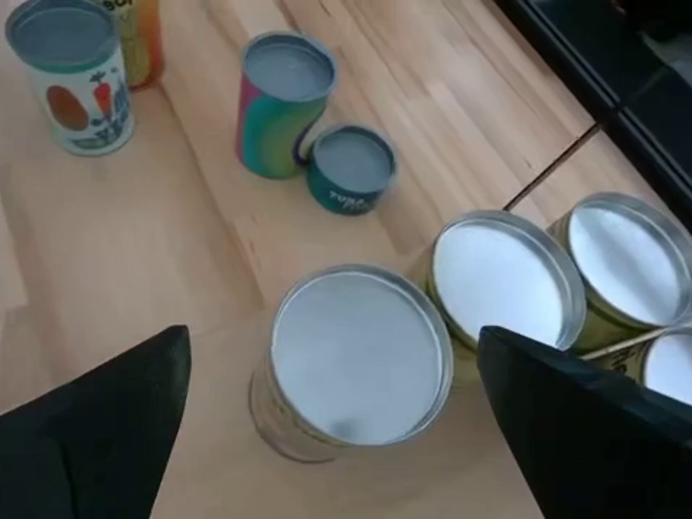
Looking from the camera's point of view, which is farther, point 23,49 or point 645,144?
point 645,144

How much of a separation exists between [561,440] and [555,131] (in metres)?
0.453

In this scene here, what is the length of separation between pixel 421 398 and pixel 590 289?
9.4 centimetres

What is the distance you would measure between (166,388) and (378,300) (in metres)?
0.111

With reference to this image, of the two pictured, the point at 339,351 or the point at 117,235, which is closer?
the point at 339,351

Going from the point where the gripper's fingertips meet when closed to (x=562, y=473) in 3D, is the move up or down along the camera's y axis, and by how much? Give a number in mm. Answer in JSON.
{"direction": "down", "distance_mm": 17}

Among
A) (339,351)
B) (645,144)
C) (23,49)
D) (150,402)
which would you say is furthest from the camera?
(645,144)

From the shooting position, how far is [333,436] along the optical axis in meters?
0.159

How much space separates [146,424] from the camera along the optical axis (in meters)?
0.077

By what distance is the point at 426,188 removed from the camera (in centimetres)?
40.1

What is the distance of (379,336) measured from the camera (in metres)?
0.179

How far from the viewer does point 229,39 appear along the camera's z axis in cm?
42.0

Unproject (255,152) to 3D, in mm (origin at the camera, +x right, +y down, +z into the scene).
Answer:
(-67, -79, 341)

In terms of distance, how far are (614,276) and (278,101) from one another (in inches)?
8.14

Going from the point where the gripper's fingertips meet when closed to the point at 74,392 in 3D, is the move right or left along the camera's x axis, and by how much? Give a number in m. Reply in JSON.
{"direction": "left", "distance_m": 0.040}

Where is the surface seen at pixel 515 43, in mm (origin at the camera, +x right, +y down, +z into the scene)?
(181, -232, 524)

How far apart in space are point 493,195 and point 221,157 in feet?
0.763

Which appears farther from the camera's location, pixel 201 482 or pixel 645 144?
pixel 645 144

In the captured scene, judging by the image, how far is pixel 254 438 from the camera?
23.6 cm

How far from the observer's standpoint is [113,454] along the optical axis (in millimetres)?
66

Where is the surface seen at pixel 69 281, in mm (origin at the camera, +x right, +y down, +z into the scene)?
(-180, 15, 287)

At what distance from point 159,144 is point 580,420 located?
0.347 m

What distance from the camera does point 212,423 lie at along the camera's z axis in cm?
23.3

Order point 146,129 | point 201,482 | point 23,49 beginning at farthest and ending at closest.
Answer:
1. point 146,129
2. point 23,49
3. point 201,482

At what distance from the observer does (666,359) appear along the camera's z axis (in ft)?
0.675

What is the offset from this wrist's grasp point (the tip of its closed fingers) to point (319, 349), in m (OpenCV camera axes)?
(-0.009, 0.014, 0.062)

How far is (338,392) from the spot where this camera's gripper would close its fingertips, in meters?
0.063
